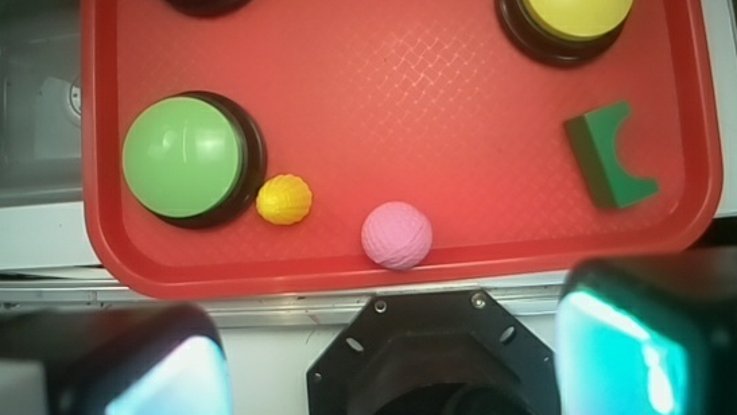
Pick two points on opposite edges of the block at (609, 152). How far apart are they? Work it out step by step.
Actual span ≈ 6.2 cm
Edges: (595, 111), (628, 206)
Span in pixels = √((628 - 595)² + (206 - 111)²) = 101 px
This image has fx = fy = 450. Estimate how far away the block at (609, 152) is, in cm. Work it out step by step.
Depth = focal length × actual span / span in pixels = 450 × 6.2 / 101 = 27.6 cm
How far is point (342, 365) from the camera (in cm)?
26.4
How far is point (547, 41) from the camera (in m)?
0.28
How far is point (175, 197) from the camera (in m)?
0.25
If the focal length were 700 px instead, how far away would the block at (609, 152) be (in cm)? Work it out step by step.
Depth = focal length × actual span / span in pixels = 700 × 6.2 / 101 = 43.0 cm
